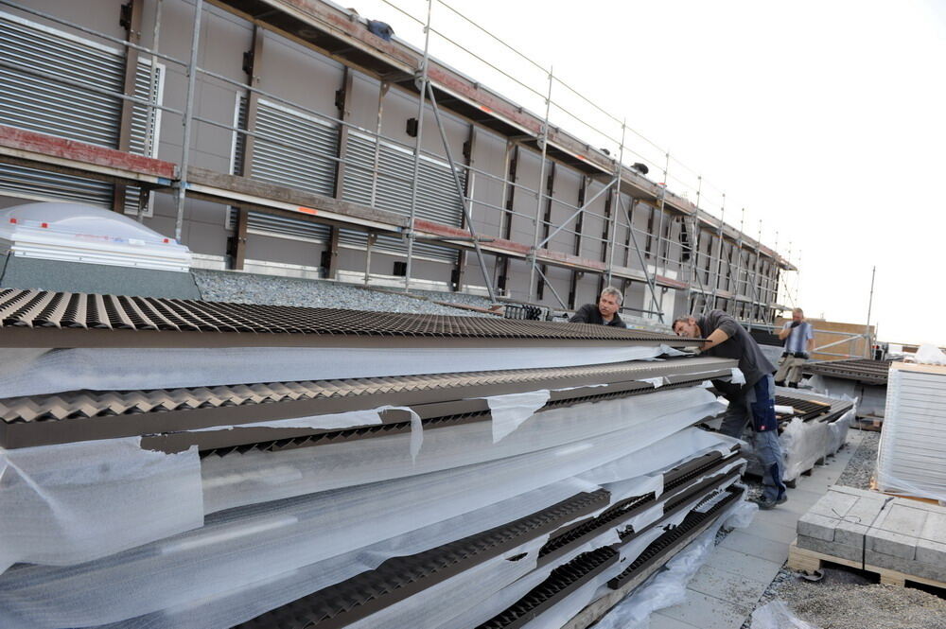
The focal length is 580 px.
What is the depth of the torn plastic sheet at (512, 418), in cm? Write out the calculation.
Endpoints: (487, 407), (550, 396)
Physical size ≈ 21.0 cm
Size in pixels = √((550 − 487)² + (407 − 396)²) = 64 px
Distance from the camera = focal length × physical size ÷ size in pixels = 580 × 21.0 ÷ 64 = 190.3 cm
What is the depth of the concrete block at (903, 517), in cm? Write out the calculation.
Endpoints: (880, 512), (925, 522)
Physical size ≈ 31.7 cm
Size in pixels = √((925 − 880)² + (522 − 512)²) = 46 px
Distance from the camera = focal length × physical size ÷ size in pixels = 580 × 31.7 ÷ 46 = 399.7 cm
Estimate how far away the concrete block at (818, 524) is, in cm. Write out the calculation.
Endpoints: (797, 521), (835, 533)
Physical size ≈ 26.7 cm
Size in pixels = √((835 − 797)² + (533 − 521)²) = 40 px
Distance from the camera = focal length × physical size ÷ size in pixels = 580 × 26.7 ÷ 40 = 387.1 cm
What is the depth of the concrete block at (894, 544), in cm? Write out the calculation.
Endpoints: (865, 546), (916, 546)
Physical size ≈ 32.6 cm
Size in pixels = 916 − 865 = 51 px
Distance from the camera = focal length × physical size ÷ size in pixels = 580 × 32.6 ÷ 51 = 370.7 cm
